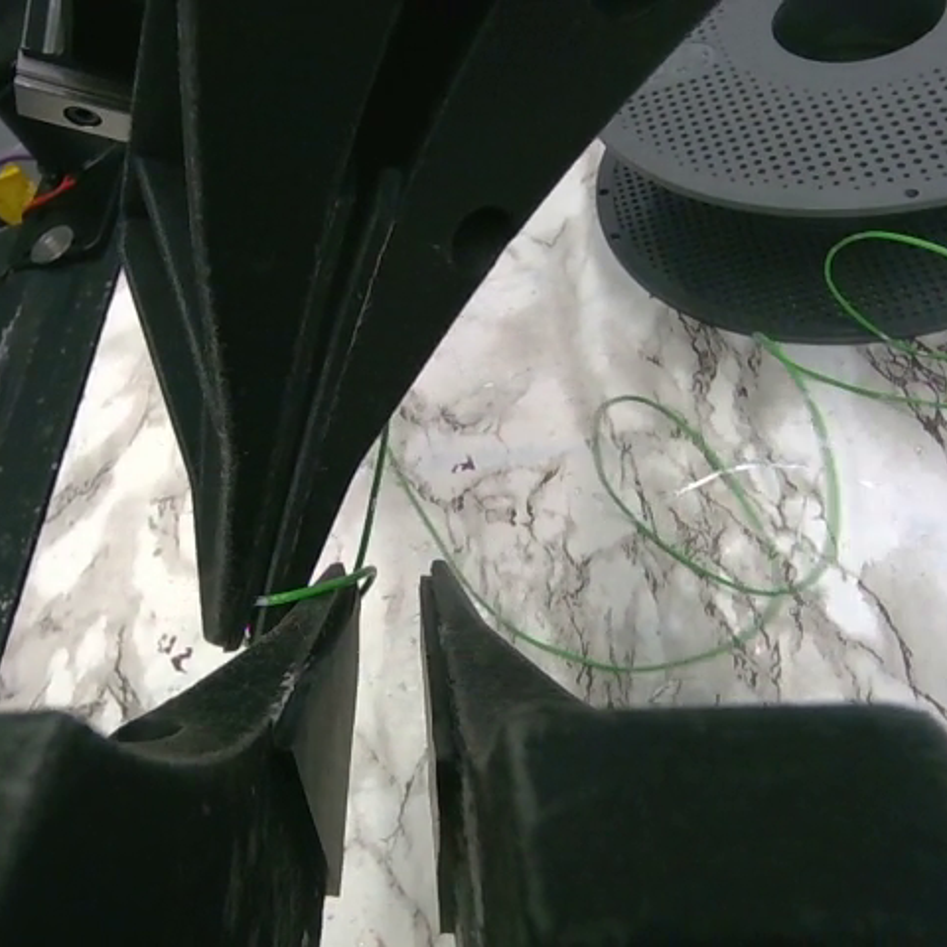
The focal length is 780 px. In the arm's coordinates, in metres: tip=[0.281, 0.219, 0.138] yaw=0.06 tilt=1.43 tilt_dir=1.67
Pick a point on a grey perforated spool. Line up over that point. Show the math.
Grey perforated spool: pixel (738, 271)
Going straight down, the gripper lands at: (392, 580)
Error right in the image ≈ 0.106 m
Error up in the image ≈ 0.173 m
Image right, in the arm's axes = (cos(yaw), sin(yaw)) = (cos(0.06), sin(0.06)) = (0.998, 0.060)
Image up, in the arm's axes = (-sin(yaw), cos(yaw)) = (-0.060, 0.998)
Move = error right × image right + error up × image up = 0.106 × (0.998, 0.060) + 0.173 × (-0.060, 0.998) = (0.095, 0.179) m
Target = tip + move = (0.281, 0.219) + (0.095, 0.179) = (0.376, 0.398) m
Distance to move = √(0.095² + 0.179²) = 0.203 m
Lined up before moving (within 0.02 m)? 0.203 ≥ 0.02, so no
